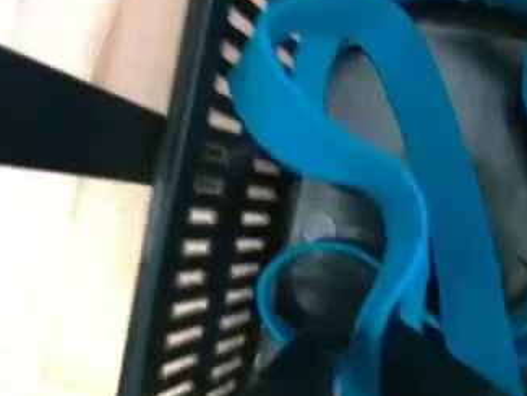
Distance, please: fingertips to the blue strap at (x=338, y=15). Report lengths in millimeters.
74
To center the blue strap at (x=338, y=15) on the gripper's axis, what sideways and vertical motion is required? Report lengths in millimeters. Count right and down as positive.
-2, -65
